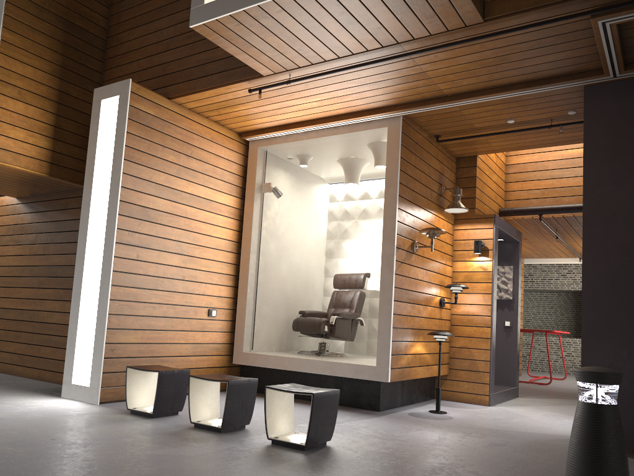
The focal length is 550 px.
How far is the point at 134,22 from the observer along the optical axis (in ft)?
20.2

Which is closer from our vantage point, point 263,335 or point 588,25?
point 588,25

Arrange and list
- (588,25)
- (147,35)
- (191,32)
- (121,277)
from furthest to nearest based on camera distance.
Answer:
(147,35) → (191,32) → (121,277) → (588,25)

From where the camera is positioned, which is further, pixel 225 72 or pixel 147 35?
pixel 147 35

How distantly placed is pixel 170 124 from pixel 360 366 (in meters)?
3.17

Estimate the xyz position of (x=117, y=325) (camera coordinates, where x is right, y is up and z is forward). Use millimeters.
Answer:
(-1870, -560, 5151)

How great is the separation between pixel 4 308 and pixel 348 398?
4.56 m

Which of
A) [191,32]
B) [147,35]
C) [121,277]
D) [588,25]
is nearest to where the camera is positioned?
[588,25]

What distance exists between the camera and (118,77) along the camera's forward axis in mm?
6222

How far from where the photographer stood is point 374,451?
3788mm

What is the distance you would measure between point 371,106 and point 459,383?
3.46 meters

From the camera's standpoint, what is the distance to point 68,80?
19.8 ft

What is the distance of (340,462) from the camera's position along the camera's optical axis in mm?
3426

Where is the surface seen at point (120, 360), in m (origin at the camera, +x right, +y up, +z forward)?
(-1.85, -0.89, 5.17)

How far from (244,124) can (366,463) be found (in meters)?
4.20

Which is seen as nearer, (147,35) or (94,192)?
(94,192)

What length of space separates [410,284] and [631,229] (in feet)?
6.95

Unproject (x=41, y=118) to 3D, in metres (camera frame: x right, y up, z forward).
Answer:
(-2.90, 1.55, 5.76)

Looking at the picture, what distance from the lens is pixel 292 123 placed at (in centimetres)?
617

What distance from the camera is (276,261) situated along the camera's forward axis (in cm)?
692

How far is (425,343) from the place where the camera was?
613cm

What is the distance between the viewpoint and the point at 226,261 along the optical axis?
6418mm

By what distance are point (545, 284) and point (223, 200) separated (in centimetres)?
1005
